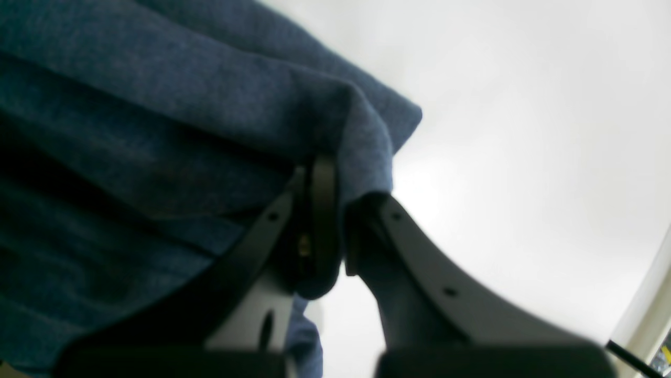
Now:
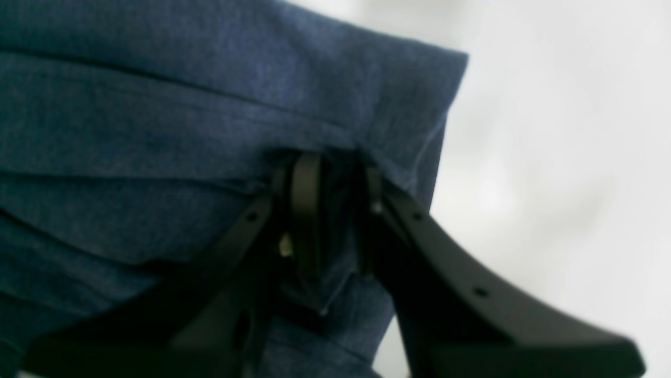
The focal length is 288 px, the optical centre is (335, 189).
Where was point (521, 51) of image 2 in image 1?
[416, 146]
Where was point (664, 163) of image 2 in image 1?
[472, 220]
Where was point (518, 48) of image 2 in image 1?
[415, 144]
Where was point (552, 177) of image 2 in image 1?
[417, 220]
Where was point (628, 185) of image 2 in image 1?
[453, 230]
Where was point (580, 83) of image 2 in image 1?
[441, 171]
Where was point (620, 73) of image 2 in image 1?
[461, 169]
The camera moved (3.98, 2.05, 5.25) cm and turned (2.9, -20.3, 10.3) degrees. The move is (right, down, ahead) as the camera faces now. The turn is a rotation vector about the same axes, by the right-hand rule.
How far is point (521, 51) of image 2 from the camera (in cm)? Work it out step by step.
Match in image 1: (416, 146)
Lens distortion: small
Corrected for the turn = (416, 146) rotated by (-2.9, 20.3, -10.3) degrees = (532, 128)
Parallax in y = 128 − 51 = 77 px
Pixels from centre = 128 − 189 = -61 px
Depth = (focal length × move down − pixels from centre × move ahead) / parallax = (288 × 2.05 − (-61) × 5.25) / 77 = (590.4 − (-320.25)) / 77 = 910.65 / 77 = 11.8 cm
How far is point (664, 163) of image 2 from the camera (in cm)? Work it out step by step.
Match in image 1: (472, 220)
Lens distortion: too large to triangulate
Estimated depth ≈ 12.6 cm
